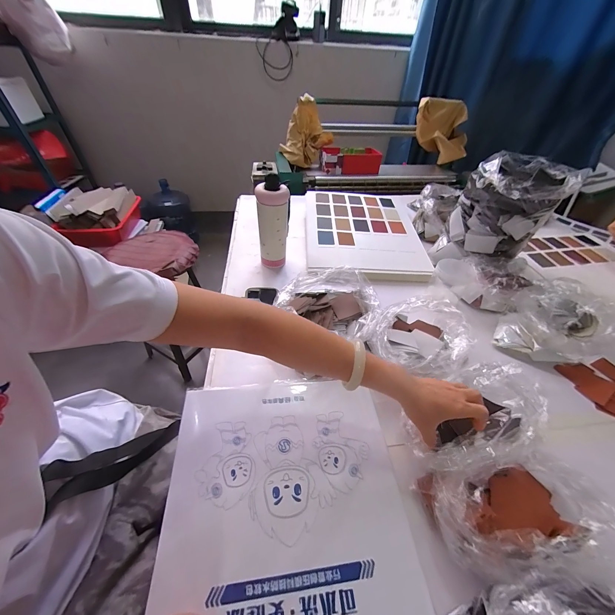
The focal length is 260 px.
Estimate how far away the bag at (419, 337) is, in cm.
52.1
